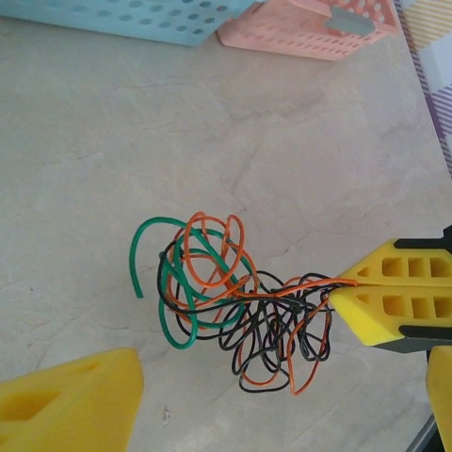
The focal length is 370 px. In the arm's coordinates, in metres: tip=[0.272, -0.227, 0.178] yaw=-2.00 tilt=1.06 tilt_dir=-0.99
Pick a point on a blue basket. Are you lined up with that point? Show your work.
Blue basket: at (185, 23)
Where the gripper would land, going straight down: (82, 371)
Offset right in the image ~ 0.014 m
Offset up in the image ~ 0.234 m
Image right, in the arm's axes = (cos(yaw), sin(yaw)) = (cos(-2.00), sin(-2.00)) = (-0.416, -0.909)
Image up, in the arm's axes = (-sin(yaw), cos(yaw)) = (0.909, -0.416)
Move = offset right * image right + offset up * image up = 0.014 * (-0.416, -0.909) + 0.234 * (0.909, -0.416) = (0.207, -0.110) m
Target = tip + move = (0.272, -0.227) + (0.207, -0.110) = (0.479, -0.337) m
Length of the move = sqrt(0.207**2 + (-0.110)**2) = 0.234 m
Lined up (within 0.02 m)? 0.234 >= 0.02, so no
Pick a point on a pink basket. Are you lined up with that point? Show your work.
Pink basket: at (291, 27)
Where the gripper would land, going straight down: (82, 371)
Offset right in the image ~ 0.104 m
Offset up in the image ~ 0.285 m
Image right, in the arm's axes = (cos(yaw), sin(yaw)) = (cos(-2.00), sin(-2.00)) = (-0.416, -0.909)
Image up, in the arm's axes = (-sin(yaw), cos(yaw)) = (0.909, -0.416)
Move = offset right * image right + offset up * image up = 0.104 * (-0.416, -0.909) + 0.285 * (0.909, -0.416) = (0.216, -0.213) m
Target = tip + move = (0.272, -0.227) + (0.216, -0.213) = (0.488, -0.440) m
Length of the move = sqrt(0.216**2 + (-0.213)**2) = 0.303 m
Lined up (within 0.02 m)? 0.303 >= 0.02, so no
